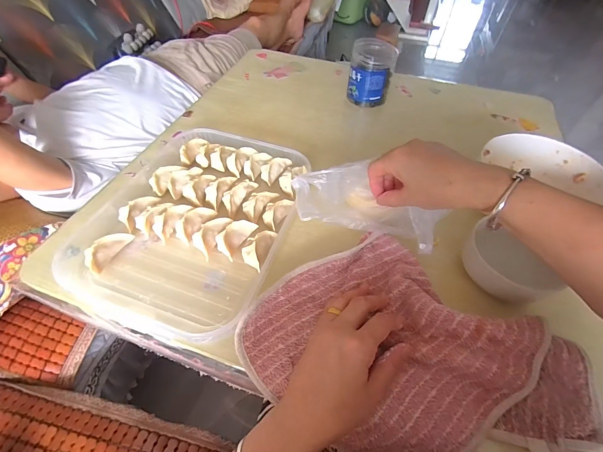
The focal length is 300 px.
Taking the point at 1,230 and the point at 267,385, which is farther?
the point at 1,230

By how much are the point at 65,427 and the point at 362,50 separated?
2.777ft

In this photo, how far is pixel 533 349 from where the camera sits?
11.32 inches

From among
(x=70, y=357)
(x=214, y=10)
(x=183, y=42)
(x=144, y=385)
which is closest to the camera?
(x=70, y=357)

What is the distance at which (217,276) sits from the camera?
0.356m

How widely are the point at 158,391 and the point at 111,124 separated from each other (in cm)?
73.6

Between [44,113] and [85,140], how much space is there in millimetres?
118

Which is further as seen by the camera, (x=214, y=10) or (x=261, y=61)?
(x=214, y=10)

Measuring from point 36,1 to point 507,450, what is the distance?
1572 mm

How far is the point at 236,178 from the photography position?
1.469ft

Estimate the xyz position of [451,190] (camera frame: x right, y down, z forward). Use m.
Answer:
(0.137, -0.033, 0.272)

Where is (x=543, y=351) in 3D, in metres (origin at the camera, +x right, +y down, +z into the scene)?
(0.236, 0.123, 0.290)

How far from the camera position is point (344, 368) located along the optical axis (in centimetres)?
24.6

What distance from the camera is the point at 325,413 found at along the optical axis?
0.773 ft

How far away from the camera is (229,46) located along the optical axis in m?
1.016

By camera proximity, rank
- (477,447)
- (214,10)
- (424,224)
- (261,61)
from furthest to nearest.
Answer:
(214,10) > (261,61) > (424,224) > (477,447)

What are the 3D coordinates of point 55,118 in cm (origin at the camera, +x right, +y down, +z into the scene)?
(-60.4, -26.4, 73.0)

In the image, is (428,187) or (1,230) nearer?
(428,187)

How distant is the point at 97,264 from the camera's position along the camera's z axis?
0.343m

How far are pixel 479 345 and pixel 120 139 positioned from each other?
0.891 meters

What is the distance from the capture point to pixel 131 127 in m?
0.803

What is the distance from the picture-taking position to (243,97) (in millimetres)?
619

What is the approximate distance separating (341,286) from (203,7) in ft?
6.174
